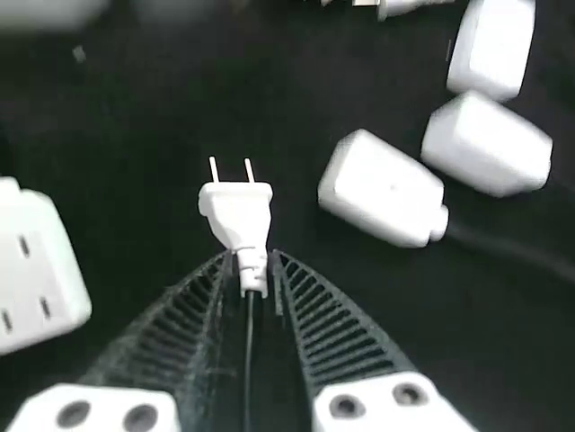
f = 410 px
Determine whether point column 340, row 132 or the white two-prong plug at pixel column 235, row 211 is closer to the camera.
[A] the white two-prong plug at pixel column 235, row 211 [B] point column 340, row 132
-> A
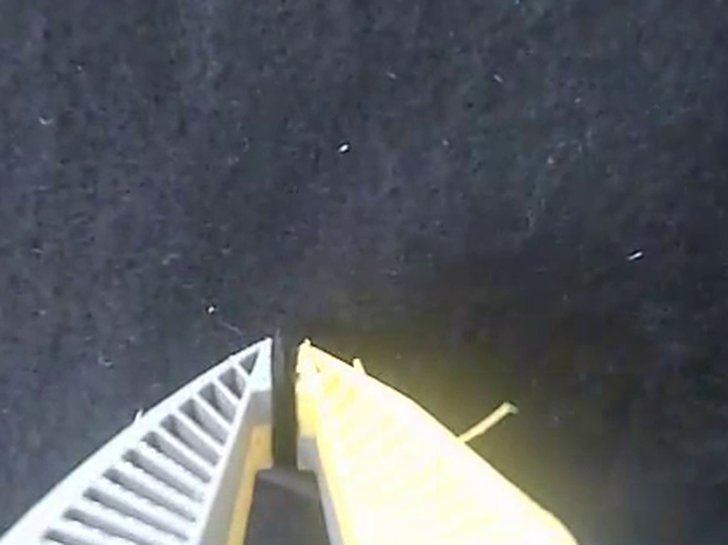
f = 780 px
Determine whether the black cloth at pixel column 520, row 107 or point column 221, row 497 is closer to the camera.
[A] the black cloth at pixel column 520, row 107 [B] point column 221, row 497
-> B
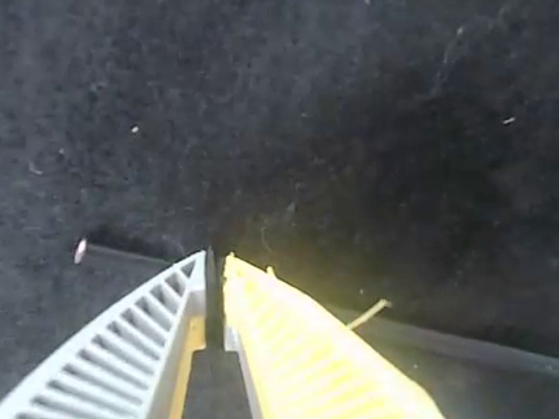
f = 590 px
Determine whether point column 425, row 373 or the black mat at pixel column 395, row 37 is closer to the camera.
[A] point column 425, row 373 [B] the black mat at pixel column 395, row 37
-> B
